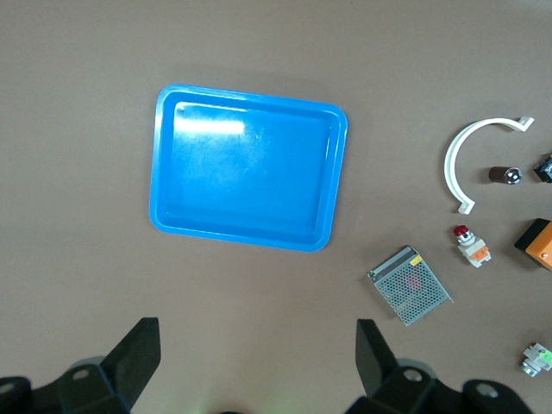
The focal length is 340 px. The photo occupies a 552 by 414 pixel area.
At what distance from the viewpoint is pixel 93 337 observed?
685 mm

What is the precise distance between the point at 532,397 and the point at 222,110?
0.85 metres

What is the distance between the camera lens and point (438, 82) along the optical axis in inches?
23.22

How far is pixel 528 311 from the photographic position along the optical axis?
66.1cm

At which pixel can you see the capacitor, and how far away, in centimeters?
(504,175), 57.0 centimeters

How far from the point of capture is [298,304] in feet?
2.18

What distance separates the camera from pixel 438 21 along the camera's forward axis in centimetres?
57.3

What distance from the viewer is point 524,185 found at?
61.7 centimetres

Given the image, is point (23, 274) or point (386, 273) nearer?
point (386, 273)

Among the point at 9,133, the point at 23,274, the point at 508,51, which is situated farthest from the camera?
the point at 23,274

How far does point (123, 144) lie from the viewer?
2.026 feet

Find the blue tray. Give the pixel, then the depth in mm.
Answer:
[250,93], 599 mm

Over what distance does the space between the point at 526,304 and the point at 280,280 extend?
49.0cm

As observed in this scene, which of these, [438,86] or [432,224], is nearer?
[438,86]

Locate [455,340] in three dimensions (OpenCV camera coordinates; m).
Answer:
(0.360, 0.263, 0.674)

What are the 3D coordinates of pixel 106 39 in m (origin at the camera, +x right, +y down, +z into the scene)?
(-0.305, -0.304, 0.587)

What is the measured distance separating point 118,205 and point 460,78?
66.9cm

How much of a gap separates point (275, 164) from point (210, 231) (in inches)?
6.82

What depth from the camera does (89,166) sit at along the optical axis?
2.051ft
